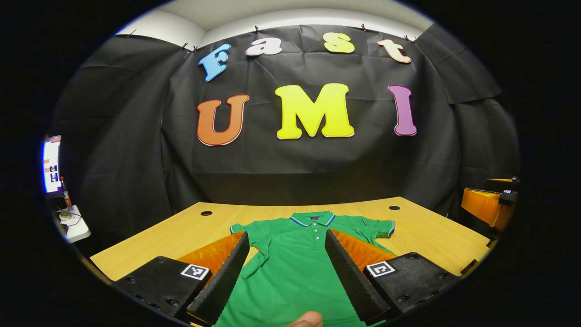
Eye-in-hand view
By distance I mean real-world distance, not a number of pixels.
The direct distance between the point at <361, 144> and the point at <327, 63> works out to 22 inches.
Measured in 3D, the distance from the point at <268, 221> to the point at <199, 185> is 18 inches.
The camera sees the point at <232, 78> at a depth of 25 inches.
The depth of the point at <327, 63> is 24 inches.
In camera coordinates, the point at <349, 191> has a depth of 26 inches.
The distance between the lens and the point at <199, 185> is 26 inches.
The estimated distance from the point at <275, 105> to the point at <232, 78> is 14 inches.
The camera depth at the point at <361, 144> is 24 inches.
